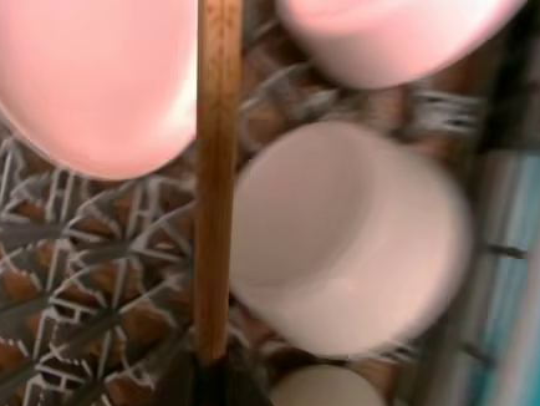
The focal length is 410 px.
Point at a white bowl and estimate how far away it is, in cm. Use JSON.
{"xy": [351, 243], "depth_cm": 15.5}
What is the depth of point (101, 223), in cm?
28.9
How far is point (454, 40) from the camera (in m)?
0.18
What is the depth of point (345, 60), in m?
0.20
